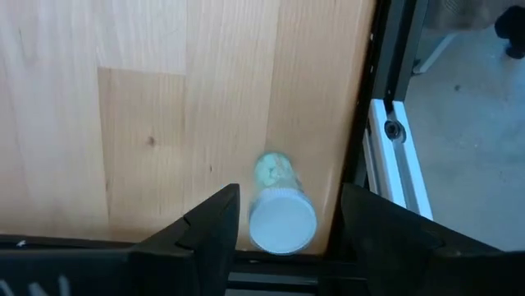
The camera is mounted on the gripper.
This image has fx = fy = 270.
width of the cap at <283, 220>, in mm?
25
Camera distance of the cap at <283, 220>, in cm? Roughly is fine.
10
